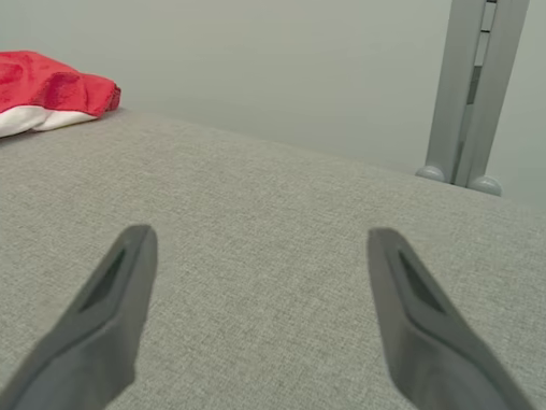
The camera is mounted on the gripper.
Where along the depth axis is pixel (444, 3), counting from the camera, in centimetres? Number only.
61.6
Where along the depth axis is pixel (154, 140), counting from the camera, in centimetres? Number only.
47.0
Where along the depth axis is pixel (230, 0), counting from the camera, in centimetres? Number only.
74.0
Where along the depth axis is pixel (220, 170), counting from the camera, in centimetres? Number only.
41.5
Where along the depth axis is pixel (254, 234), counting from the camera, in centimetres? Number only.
33.6
